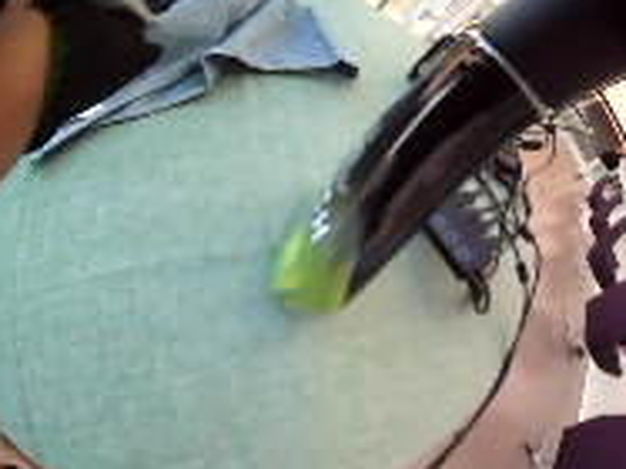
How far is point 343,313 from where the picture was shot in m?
0.185

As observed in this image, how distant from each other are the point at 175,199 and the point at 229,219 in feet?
0.143

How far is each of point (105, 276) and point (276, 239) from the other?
0.124 m

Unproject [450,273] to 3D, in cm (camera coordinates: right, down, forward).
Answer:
(12.5, 3.1, 22.8)

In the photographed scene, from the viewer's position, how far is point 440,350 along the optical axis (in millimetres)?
200

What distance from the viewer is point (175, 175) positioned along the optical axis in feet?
0.633

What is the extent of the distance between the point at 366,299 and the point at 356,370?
0.052 metres

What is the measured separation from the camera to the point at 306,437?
0.480 feet

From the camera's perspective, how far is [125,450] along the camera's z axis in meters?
0.105

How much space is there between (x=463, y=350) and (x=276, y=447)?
0.596 feet

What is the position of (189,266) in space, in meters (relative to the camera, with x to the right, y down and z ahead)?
(-0.082, 0.018, 0.169)

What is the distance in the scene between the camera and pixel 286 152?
229 millimetres

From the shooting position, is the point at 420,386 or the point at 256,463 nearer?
the point at 256,463

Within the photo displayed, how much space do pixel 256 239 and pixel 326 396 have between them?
119mm

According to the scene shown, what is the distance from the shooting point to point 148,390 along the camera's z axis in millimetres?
129

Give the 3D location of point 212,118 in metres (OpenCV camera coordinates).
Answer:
(-0.087, -0.105, 0.223)

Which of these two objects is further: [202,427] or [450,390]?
[450,390]

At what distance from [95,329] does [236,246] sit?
0.113 m

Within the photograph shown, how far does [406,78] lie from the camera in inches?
13.62

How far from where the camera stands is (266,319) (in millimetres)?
169
